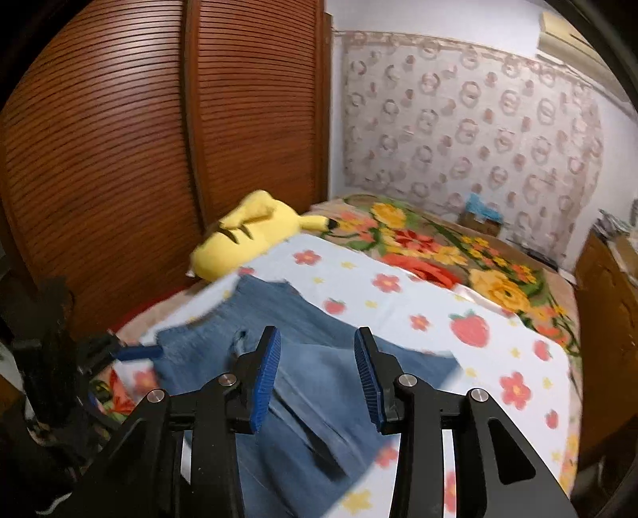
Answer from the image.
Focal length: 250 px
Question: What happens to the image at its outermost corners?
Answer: They darken to black

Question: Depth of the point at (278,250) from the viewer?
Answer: I'd say 543 mm.

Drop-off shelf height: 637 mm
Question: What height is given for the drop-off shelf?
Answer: The drop-off shelf height is given as 637 mm.

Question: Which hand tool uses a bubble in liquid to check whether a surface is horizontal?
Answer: A spirit level

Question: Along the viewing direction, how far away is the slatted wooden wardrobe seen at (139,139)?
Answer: It's roughly 565 mm from the lens.

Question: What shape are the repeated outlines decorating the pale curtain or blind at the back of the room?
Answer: Rounded rings

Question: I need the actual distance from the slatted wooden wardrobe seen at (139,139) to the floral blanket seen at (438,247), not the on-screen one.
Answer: Approximately 1215 mm.

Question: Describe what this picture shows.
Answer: A black gripper with blue pads reaches toward a piece of blue denim clothing on a bed with flowery bedding, with a yellow plush toy lying nearby.

